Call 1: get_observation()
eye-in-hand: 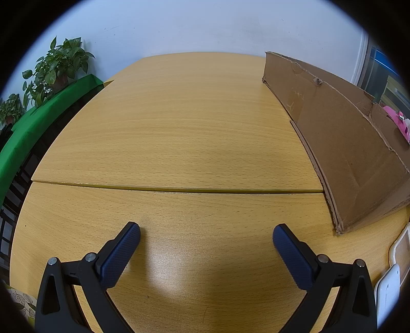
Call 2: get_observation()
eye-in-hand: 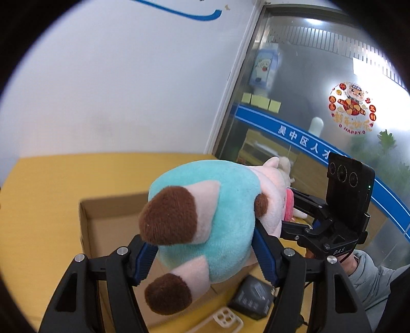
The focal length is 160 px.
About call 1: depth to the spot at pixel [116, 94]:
28 centimeters.
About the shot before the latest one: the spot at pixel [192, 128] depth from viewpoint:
19 centimeters.
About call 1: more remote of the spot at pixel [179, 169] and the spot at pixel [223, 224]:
The spot at pixel [179, 169].
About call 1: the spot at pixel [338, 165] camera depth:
11 centimeters.
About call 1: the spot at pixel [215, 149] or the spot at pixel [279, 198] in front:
The spot at pixel [279, 198].
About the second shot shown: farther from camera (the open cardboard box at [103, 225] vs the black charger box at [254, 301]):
The open cardboard box.
